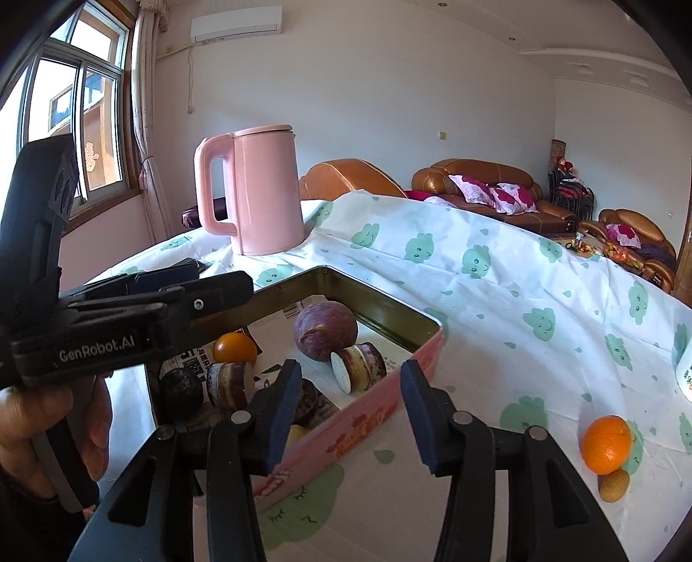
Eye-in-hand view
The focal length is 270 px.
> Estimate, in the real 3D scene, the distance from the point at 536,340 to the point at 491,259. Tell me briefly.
Roughly 15.5 centimetres in a straight line.
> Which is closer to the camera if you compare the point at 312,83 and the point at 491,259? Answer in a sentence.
That would be the point at 491,259.
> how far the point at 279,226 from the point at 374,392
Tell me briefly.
Roughly 35.4 centimetres in a straight line.
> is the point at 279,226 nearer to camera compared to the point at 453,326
no
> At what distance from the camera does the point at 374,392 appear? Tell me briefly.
Roughly 14.0 centimetres from the viewpoint.
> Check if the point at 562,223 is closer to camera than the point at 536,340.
no
